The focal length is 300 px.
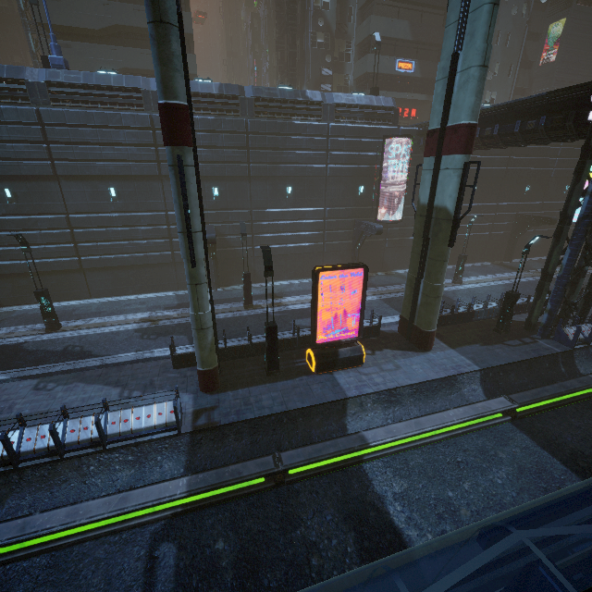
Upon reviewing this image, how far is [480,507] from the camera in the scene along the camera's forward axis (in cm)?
909

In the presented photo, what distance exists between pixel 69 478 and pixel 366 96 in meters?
28.0

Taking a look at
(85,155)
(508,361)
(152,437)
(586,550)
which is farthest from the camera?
(85,155)

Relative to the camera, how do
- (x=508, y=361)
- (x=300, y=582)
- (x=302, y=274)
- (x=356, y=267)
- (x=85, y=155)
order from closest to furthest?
(x=300, y=582), (x=356, y=267), (x=508, y=361), (x=85, y=155), (x=302, y=274)

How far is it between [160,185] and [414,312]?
1825 cm

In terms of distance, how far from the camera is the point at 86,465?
9523mm

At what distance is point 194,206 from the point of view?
955 cm

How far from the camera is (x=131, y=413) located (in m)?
10.3

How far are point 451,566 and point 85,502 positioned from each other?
1016 cm

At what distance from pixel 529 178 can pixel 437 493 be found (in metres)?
32.2

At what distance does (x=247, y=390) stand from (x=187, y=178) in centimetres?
836

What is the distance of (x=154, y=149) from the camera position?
19.2 m

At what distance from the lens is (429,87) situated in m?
32.7

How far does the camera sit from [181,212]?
9.44 m

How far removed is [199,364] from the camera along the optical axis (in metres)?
11.7

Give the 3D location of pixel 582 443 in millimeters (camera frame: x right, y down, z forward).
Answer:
(10904, 5619, 11273)

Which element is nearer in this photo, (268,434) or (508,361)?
(268,434)

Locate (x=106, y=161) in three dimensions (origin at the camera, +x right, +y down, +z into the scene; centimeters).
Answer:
(-1210, -861, 1894)

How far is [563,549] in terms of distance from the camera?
5.34 metres

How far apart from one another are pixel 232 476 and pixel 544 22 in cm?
6032

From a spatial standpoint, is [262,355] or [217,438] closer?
[217,438]

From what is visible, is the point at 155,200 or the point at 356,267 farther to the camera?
the point at 155,200

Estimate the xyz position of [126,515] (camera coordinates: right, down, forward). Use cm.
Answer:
(-493, 638, 860)
